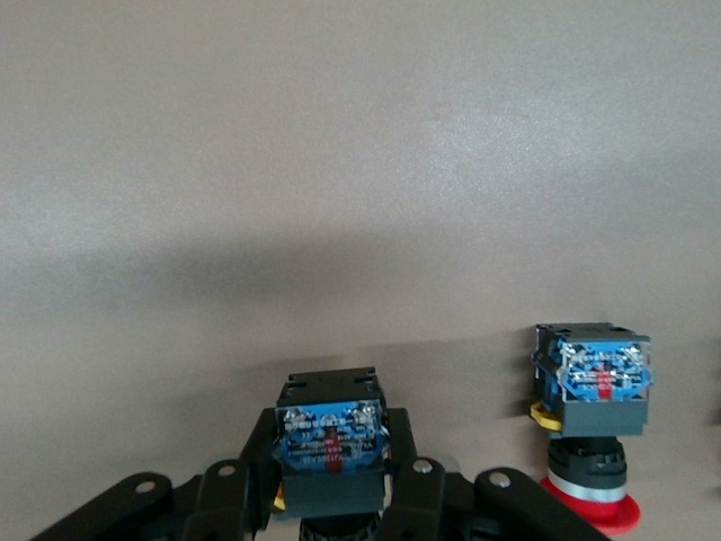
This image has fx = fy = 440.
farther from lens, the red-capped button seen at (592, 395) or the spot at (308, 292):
spot at (308, 292)
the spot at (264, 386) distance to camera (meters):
0.192
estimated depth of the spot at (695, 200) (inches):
7.0
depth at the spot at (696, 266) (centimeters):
18.1
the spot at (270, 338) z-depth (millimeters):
189
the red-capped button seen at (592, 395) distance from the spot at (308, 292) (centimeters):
11.7
